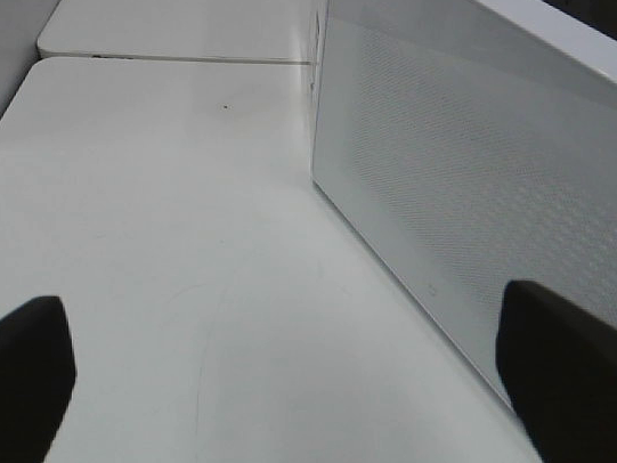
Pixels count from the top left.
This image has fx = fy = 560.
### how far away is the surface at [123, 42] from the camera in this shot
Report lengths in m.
around 0.733 m

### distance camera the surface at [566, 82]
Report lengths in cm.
around 27.9 cm

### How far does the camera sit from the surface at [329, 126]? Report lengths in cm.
around 49.8 cm

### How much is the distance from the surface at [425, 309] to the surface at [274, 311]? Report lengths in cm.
around 12.3 cm

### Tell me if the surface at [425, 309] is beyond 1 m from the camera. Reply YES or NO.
NO

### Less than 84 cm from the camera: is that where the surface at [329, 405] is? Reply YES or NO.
YES

